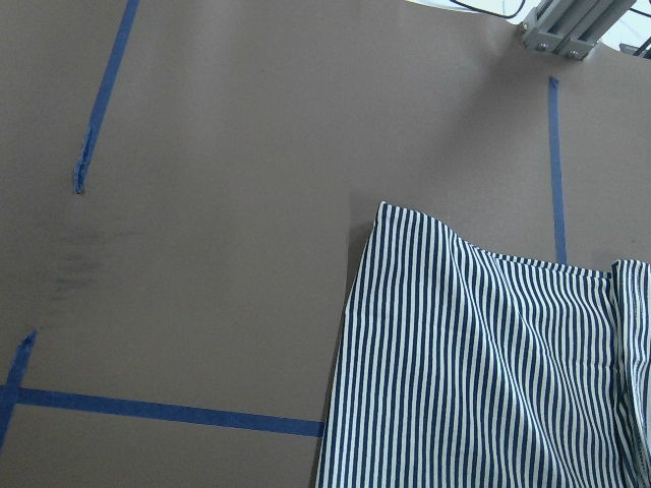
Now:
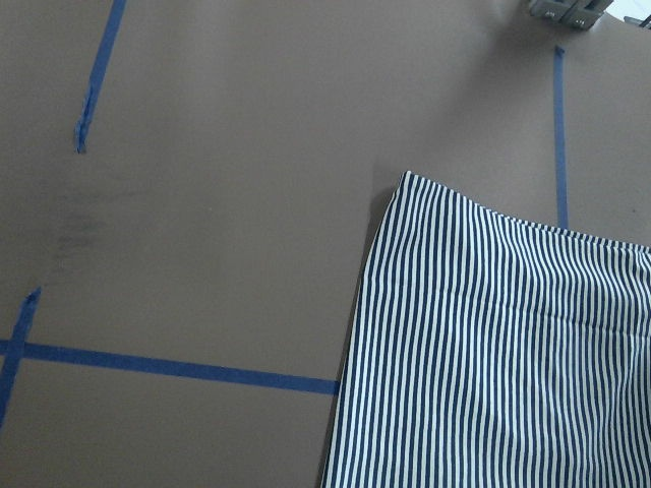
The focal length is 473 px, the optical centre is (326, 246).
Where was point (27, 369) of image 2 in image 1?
[21, 415]
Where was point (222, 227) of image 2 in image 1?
[216, 267]
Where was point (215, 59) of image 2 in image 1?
[210, 102]
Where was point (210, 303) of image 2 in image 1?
[203, 345]
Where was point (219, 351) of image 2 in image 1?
[211, 394]
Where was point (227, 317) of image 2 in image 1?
[220, 359]
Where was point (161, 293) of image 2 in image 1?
[154, 335]
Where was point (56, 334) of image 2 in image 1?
[49, 379]
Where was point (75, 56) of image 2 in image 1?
[75, 102]
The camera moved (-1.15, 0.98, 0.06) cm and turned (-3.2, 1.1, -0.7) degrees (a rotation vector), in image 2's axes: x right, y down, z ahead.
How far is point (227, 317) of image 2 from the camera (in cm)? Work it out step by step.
Same point in image 1: (220, 359)
Lens distortion: small
Without the rotation = (220, 359) rotated by (3.2, -1.1, 0.7) degrees = (211, 331)
Parallax in x = 211 - 227 = -16 px
Pixels from centre = 211 - 326 = -115 px
Depth = (focal length · move right - pixels from centre · move ahead) / parallax = (473 · (-1.15) - (-115) · 0.06) / (-16) = (-543.95 - (-6.9)) / (-16) = -537.05 / (-16) = 33.6 cm
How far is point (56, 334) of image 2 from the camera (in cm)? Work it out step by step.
Same point in image 1: (49, 379)
Lens distortion: small
Without the rotation = (49, 379) rotated by (3.2, -1.1, 0.7) degrees = (39, 349)
Parallax in x = 39 - 56 = -17 px
Pixels from centre = 39 - 326 = -287 px
Depth = (focal length · move right - pixels from centre · move ahead) / parallax = (473 · (-1.15) - (-287) · 0.06) / (-17) = (-543.95 - (-17.22)) / (-17) = -526.73 / (-17) = 31.0 cm
